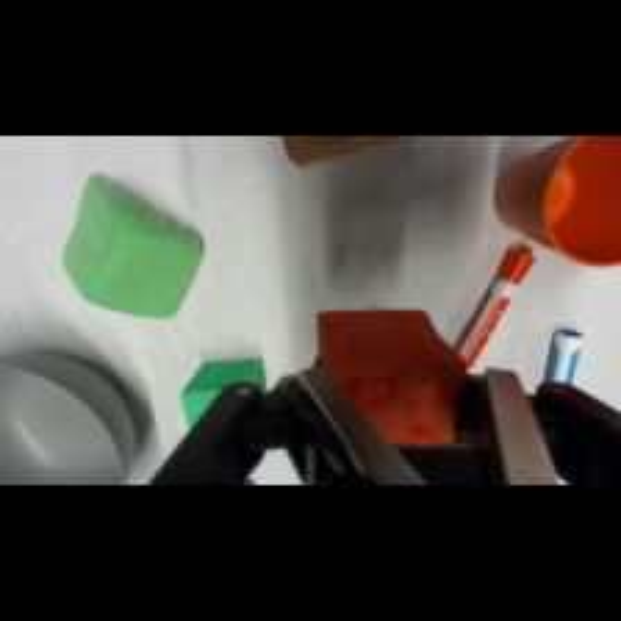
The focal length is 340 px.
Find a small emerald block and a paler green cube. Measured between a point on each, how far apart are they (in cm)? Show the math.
Small emerald block: pixel (223, 375), depth ~ 28.7 cm
Paler green cube: pixel (131, 264), depth ~ 24.3 cm
Difference in the image plane ~ 10.4 cm
Depth difference = 28.7 - 24.3 = 4.4 cm
Straight-line distance = sqrt(difference in the image plane**2 + depth difference**2) = sqrt(10.4**2 + 4.4**2) = 11.3 cm
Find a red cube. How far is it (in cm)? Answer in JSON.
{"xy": [389, 372], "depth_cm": 12.0}
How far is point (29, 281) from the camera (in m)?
0.294
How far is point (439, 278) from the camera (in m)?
0.279
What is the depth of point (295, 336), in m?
0.301
